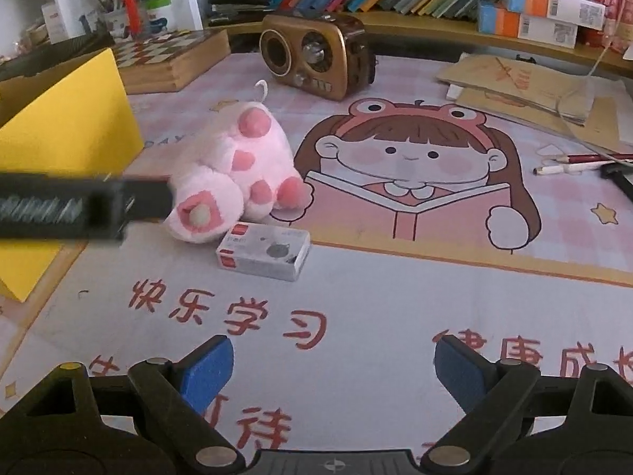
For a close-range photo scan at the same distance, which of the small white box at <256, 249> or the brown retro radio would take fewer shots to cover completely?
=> the small white box
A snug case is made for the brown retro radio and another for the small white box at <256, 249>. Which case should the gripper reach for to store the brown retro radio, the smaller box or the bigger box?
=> the bigger box
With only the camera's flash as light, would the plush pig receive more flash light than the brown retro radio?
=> yes
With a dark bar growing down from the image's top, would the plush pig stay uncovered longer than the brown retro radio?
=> yes
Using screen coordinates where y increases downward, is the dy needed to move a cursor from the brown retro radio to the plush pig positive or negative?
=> positive
